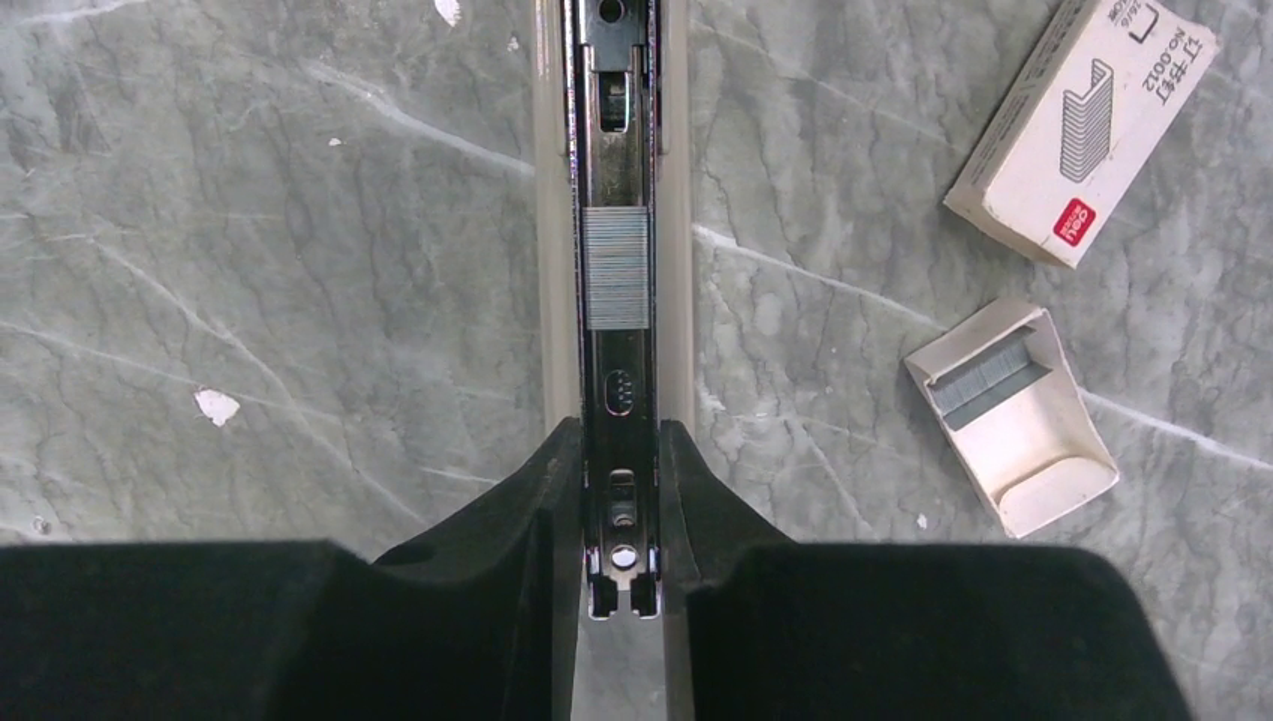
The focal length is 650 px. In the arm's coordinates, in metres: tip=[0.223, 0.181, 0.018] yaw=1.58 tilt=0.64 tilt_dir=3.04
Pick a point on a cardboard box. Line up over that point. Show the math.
Cardboard box: pixel (1120, 59)
Spot straight below the gripper: (621, 419)
Offset right in the picture ≈ 0.103 m
Offset up in the picture ≈ 0.081 m
Picture right, in the arm's axes = (cos(yaw), sin(yaw)) = (cos(1.58), sin(1.58)) = (-0.009, 1.000)
Picture up, in the arm's axes = (-sin(yaw), cos(yaw)) = (-1.000, -0.009)
Move = offset right × picture right + offset up × picture up = 0.103 × (-0.009, 1.000) + 0.081 × (-1.000, -0.009) = (-0.082, 0.102) m
Target = tip + move = (0.223, 0.181) + (-0.082, 0.102) = (0.141, 0.283) m
Distance to move = √((-0.082)² + 0.102²) = 0.131 m
Lined up already (within 0.02 m)? 0.131 ≥ 0.02, so no
